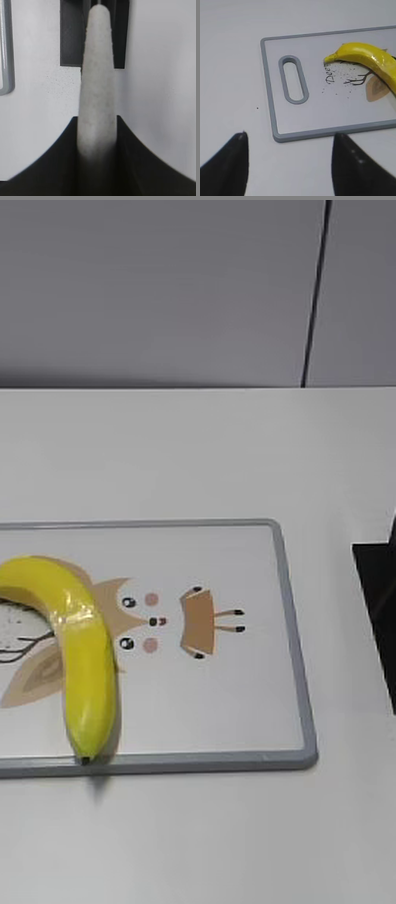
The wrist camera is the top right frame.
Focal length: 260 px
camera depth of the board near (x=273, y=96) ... 0.420 meters
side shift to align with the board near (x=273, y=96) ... left: 0.023 meters
